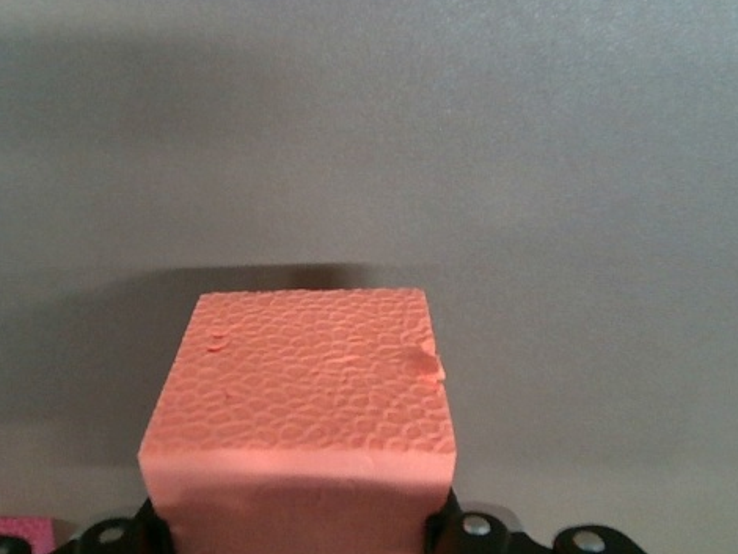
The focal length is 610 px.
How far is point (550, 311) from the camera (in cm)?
20.3
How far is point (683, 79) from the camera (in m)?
0.18
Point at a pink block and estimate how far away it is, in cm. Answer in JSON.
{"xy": [299, 451], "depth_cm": 11.1}
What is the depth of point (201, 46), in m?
0.17
